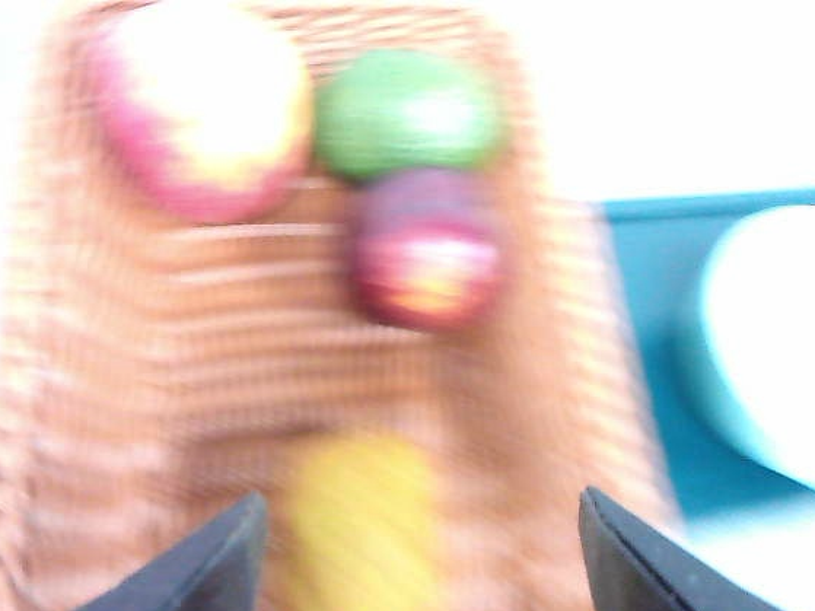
- What would the green fruit measure tip to tip?
- 0.073 metres
- how wide is the green fruit, more than 0.1 metres?
- Nope
- Tell me how far into the scene the green fruit sits, measured from the camera.
- 0.259 metres
